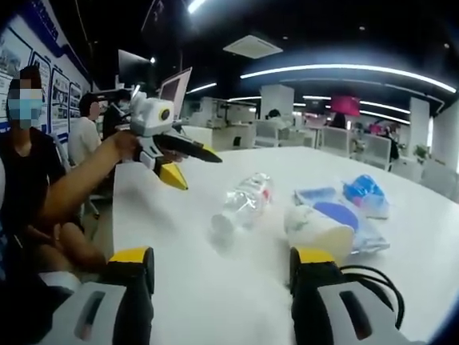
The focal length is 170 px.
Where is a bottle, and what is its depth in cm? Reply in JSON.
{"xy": [246, 201], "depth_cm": 24.2}
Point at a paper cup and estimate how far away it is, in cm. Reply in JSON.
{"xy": [309, 229], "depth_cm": 15.1}
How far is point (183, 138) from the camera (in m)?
0.34
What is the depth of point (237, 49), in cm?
283.1
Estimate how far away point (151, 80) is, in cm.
146.0
